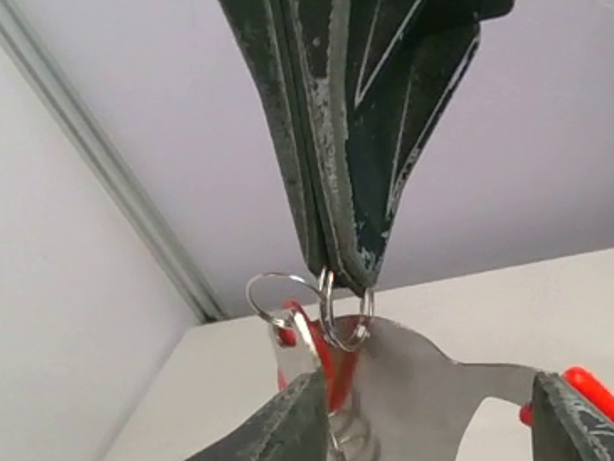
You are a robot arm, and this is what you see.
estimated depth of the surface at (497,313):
78.1 centimeters
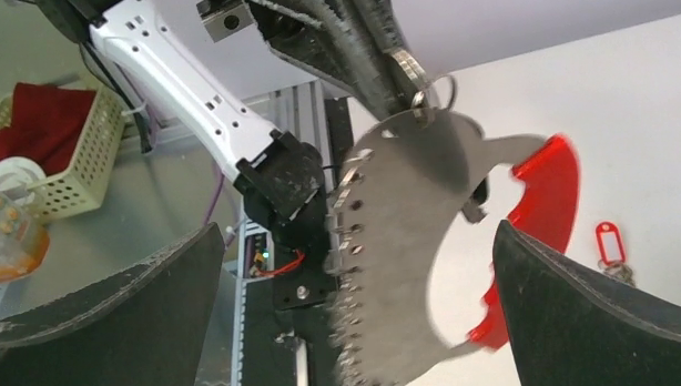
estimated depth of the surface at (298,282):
54.3 centimeters
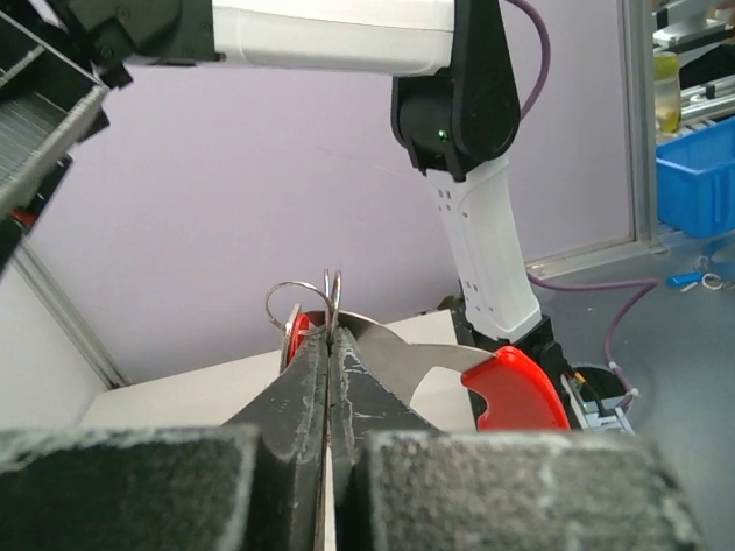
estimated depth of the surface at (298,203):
82.2 centimeters
